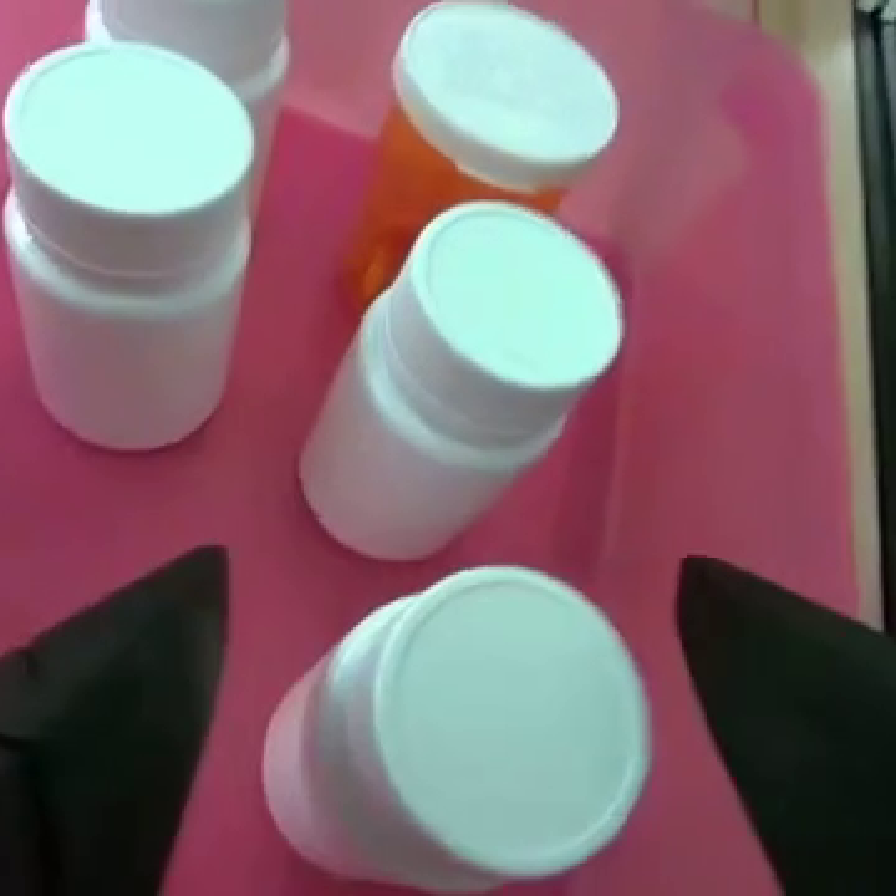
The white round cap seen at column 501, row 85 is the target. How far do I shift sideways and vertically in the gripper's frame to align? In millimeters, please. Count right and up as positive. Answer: [10, 69]
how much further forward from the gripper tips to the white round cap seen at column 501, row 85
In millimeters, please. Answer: 69
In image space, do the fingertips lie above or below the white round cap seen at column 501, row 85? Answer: below
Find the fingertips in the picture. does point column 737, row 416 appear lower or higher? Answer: higher
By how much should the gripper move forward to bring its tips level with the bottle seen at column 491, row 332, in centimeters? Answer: 2.3
